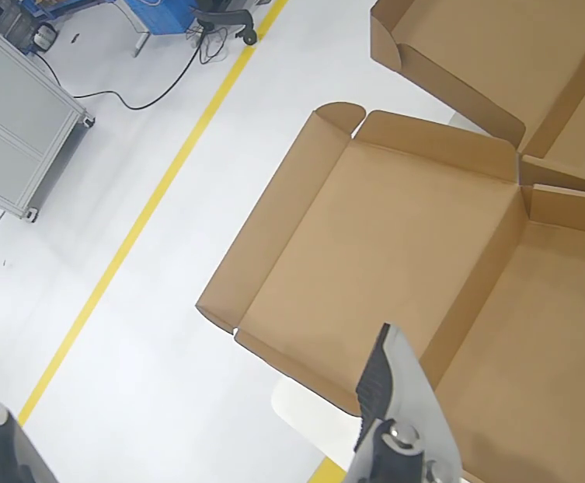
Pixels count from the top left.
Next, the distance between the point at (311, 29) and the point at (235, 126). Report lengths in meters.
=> 0.530 m
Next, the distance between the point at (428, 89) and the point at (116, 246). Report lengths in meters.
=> 1.622 m
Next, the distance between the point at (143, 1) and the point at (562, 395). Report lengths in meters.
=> 2.684 m
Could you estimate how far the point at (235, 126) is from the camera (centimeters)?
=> 180.8 cm
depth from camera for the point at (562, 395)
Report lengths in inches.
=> 16.6 in
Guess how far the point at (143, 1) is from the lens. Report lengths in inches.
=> 89.3 in
